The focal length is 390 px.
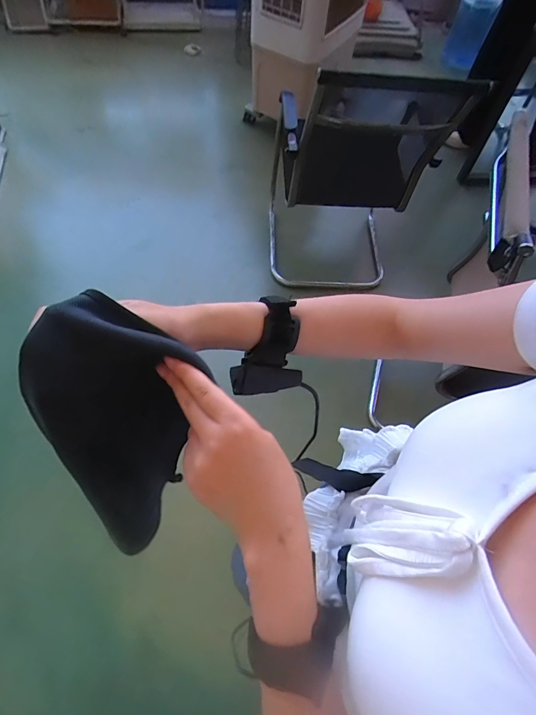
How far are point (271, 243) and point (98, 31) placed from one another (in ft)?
5.398

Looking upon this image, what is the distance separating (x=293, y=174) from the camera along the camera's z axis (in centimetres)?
128.1

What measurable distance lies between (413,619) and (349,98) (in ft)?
3.608

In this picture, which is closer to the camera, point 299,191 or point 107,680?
point 107,680

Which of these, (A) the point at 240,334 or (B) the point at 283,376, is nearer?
(A) the point at 240,334

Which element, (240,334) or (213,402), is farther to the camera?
(240,334)

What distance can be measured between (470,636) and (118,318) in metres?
0.276

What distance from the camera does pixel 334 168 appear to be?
1.230 meters

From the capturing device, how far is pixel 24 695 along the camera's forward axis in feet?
3.366

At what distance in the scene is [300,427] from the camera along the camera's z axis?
695mm

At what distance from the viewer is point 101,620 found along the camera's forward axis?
3.446 ft

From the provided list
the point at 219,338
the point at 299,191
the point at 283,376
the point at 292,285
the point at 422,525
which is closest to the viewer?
the point at 422,525

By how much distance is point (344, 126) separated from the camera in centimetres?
105.6

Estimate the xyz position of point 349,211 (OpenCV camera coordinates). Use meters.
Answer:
(0.347, -0.620, 1.653)

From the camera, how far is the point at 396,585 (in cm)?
21.8

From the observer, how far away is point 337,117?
1028mm

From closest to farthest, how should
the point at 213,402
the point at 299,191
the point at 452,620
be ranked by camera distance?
the point at 452,620 → the point at 213,402 → the point at 299,191

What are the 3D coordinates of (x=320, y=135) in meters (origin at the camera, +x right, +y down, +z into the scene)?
(0.148, -0.628, 1.100)

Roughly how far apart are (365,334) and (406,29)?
216.2 cm

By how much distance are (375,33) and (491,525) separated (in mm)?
2321

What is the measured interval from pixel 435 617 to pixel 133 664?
1.139 m

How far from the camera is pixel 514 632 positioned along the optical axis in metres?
0.162

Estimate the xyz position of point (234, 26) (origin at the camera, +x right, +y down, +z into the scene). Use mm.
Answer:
(-185, -1811, 2134)
